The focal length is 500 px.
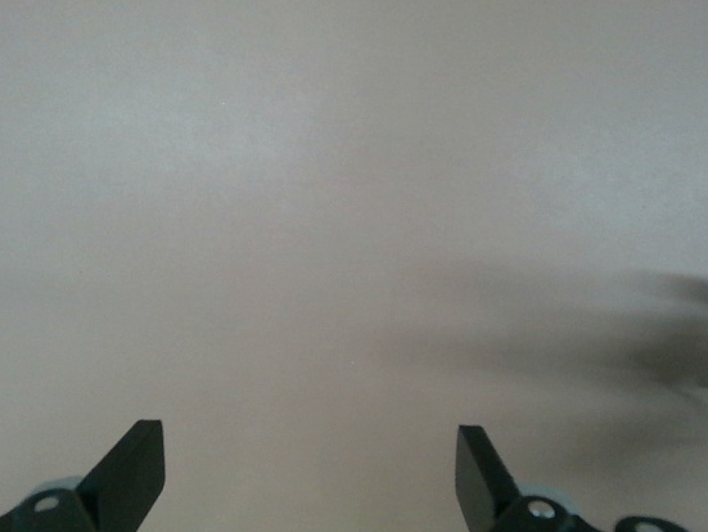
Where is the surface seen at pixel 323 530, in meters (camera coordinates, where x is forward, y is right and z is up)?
(0.648, -0.041, -0.346)

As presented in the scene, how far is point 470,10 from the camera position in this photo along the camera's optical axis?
56.8 cm

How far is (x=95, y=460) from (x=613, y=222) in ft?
2.35

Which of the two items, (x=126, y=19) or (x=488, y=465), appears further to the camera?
(x=126, y=19)

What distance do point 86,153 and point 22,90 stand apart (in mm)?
104

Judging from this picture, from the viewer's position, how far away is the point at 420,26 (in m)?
0.57

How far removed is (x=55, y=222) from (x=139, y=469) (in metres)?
0.57

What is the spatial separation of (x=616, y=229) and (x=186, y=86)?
0.54m

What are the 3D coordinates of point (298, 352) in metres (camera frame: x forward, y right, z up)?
(0.618, -0.069, -0.108)

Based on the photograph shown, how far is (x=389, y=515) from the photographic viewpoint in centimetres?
64.6

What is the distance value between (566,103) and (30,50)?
24.81 inches

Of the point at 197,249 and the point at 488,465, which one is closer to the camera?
the point at 488,465

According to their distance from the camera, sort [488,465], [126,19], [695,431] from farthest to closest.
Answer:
[695,431] → [126,19] → [488,465]

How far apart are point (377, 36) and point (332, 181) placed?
0.17 m

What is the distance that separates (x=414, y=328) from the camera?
0.61 meters

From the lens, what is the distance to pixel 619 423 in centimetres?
63.1

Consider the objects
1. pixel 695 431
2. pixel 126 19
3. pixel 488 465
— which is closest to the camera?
pixel 488 465

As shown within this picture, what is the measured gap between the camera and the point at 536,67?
57.6cm

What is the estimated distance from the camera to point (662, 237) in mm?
602

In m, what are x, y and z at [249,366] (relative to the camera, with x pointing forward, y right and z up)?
(0.620, -0.131, -0.126)

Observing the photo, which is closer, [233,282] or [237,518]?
[233,282]

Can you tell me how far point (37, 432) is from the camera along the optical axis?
2.066ft

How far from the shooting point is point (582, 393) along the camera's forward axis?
2.055ft
